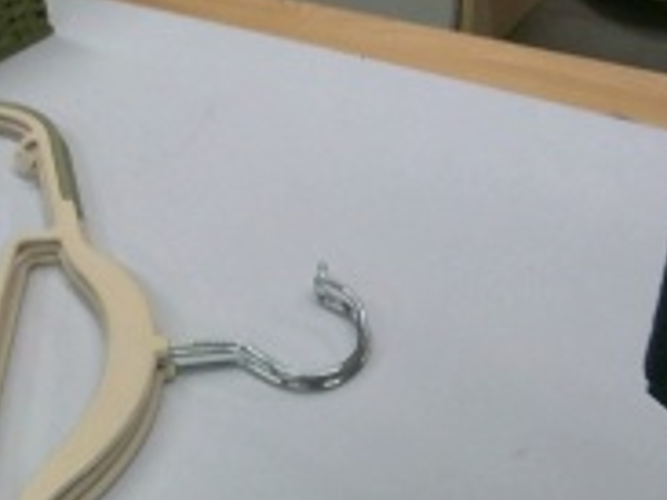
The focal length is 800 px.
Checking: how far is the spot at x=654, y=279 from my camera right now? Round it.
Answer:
0.34 m
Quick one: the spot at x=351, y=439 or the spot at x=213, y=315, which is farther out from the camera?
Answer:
the spot at x=213, y=315
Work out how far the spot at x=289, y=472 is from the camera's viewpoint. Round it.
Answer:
0.28 m
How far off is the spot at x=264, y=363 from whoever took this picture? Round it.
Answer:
0.31 m
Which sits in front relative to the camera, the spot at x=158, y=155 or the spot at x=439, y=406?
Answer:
the spot at x=439, y=406
